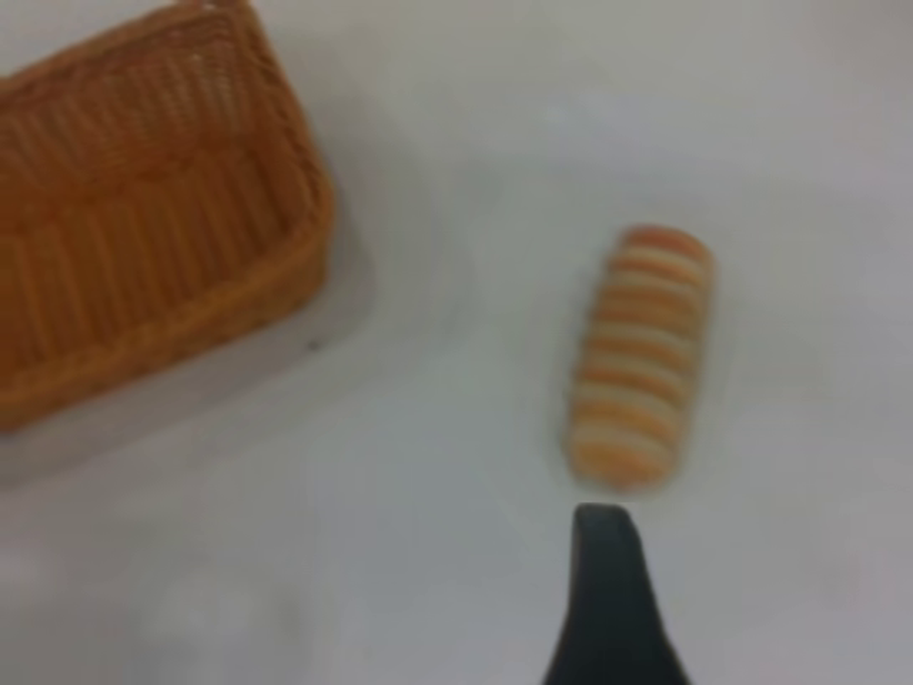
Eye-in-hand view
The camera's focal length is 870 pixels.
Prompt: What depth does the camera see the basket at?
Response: 21.8 inches

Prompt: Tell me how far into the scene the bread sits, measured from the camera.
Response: 17.1 inches

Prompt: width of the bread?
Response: 2.5 inches

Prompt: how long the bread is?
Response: 5.5 inches

